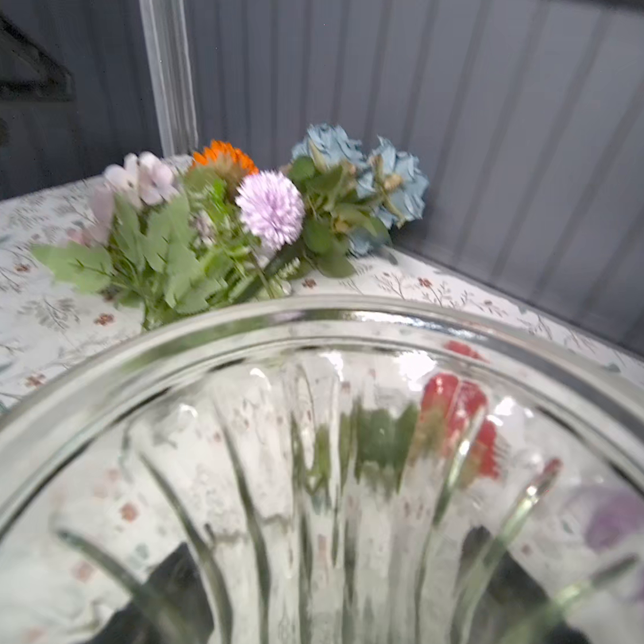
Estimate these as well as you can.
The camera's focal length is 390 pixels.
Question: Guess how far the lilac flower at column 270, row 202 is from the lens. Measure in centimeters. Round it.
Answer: Roughly 33 centimeters from the viewpoint.

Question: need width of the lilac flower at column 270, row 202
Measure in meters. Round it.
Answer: About 0.05 meters across.

